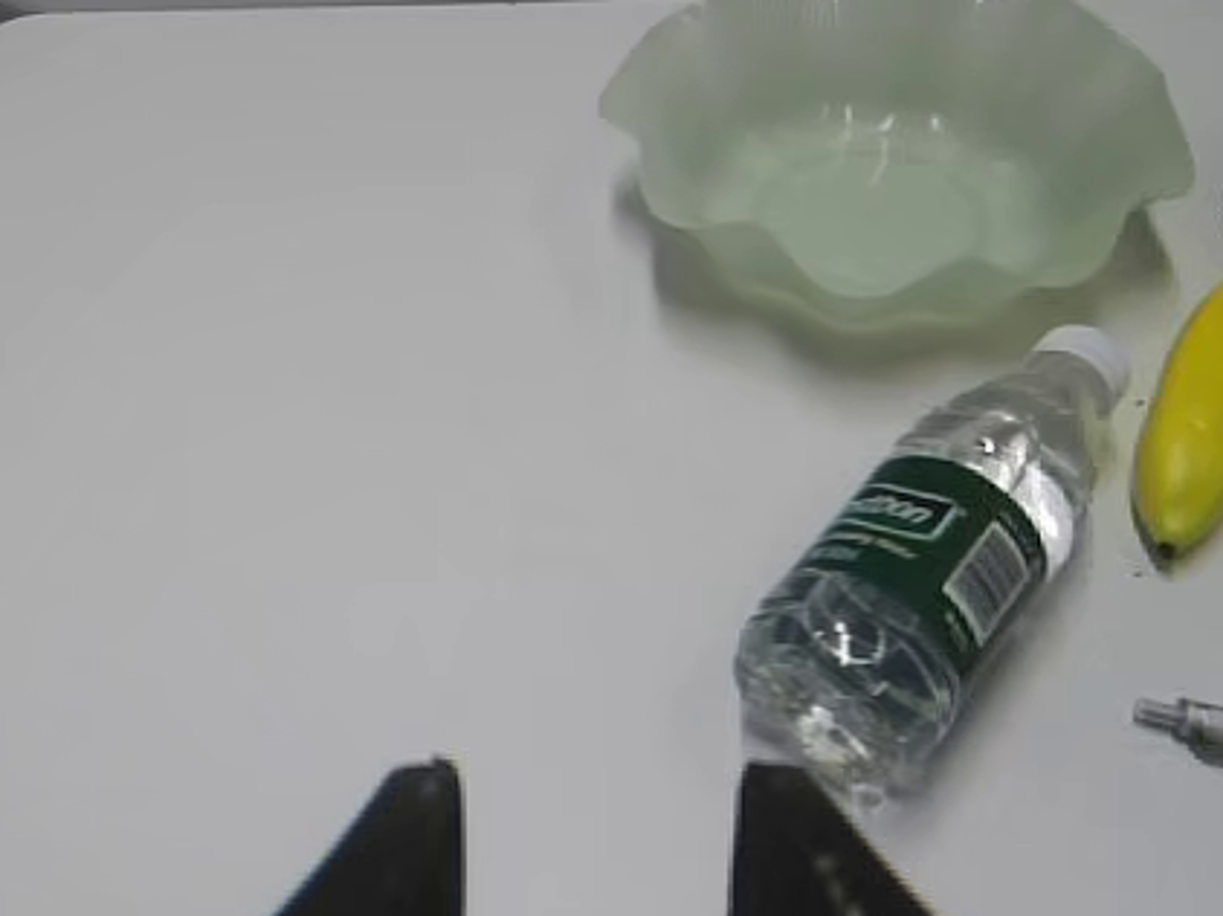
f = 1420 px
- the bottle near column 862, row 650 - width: 5.5cm
